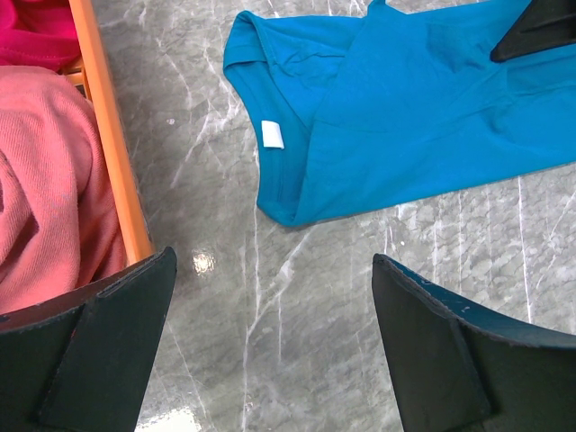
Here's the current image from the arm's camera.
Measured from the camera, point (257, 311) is 31.3 centimetres away.
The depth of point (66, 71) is 30.5 centimetres.
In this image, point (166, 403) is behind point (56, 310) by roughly 20.2 centimetres.
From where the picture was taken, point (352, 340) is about 32.2 centimetres away.
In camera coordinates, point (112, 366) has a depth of 9.7 centimetres.
